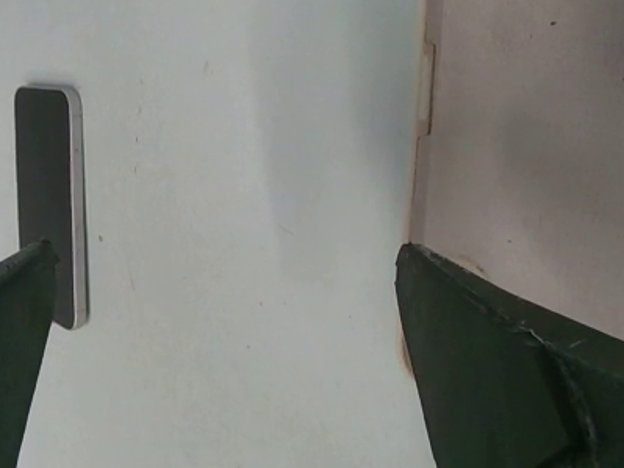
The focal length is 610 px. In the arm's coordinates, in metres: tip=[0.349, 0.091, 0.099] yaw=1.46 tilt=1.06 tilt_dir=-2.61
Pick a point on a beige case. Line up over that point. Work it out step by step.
Beige case: pixel (573, 110)
Where the gripper would land: (402, 216)
Offset right in the image ≈ 0.051 m
Offset up in the image ≈ 0.034 m
Image right, in the arm's axes = (cos(yaw), sin(yaw)) = (cos(1.46), sin(1.46)) = (0.111, 0.994)
Image up, in the arm's axes = (-sin(yaw), cos(yaw)) = (-0.994, 0.111)
Move = offset right · image right + offset up · image up = 0.051 · (0.111, 0.994) + 0.034 · (-0.994, 0.111) = (-0.028, 0.054) m
New position = tip + move = (0.349, 0.091) + (-0.028, 0.054) = (0.321, 0.145) m
Length of the move = √((-0.028)² + 0.054²) = 0.061 m
Lined up before moving (within 0.02 m)? 0.061 ≥ 0.02, so no
